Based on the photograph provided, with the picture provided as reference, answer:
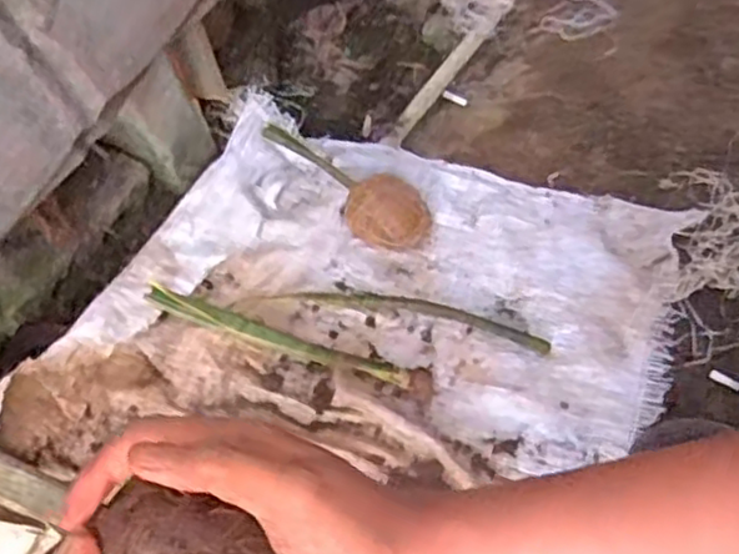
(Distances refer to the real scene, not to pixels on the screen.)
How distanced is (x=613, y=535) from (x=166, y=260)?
2.060ft

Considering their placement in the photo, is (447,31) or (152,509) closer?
(152,509)

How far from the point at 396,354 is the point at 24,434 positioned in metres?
0.349

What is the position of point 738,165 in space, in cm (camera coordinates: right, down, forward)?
(39.9, -12.0, 86.1)

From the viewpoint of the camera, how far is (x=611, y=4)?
101.3 cm

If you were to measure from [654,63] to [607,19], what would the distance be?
8.9 cm

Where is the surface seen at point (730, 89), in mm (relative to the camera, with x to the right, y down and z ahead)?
(419, -217, 926)

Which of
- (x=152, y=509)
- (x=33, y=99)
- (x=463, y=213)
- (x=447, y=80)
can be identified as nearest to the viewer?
(x=152, y=509)

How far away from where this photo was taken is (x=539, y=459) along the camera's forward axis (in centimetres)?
72.1

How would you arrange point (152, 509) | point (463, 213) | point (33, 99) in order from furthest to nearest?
point (463, 213) → point (33, 99) → point (152, 509)

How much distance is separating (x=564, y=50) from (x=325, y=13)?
30.3cm

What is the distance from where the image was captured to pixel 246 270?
2.799 feet

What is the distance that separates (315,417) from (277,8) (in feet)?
1.900

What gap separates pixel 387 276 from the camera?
84.8 centimetres

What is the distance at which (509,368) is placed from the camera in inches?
30.29

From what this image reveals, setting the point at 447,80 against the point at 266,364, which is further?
the point at 447,80

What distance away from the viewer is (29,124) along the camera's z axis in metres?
0.580

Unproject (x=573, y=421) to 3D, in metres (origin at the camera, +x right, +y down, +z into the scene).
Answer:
(0.189, 0.134, 0.733)

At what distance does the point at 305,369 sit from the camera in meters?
0.787

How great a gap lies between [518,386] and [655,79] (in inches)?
17.12

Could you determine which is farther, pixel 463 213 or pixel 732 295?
pixel 463 213

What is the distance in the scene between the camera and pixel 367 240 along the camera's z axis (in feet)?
2.793

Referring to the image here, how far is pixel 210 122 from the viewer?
93.1 cm
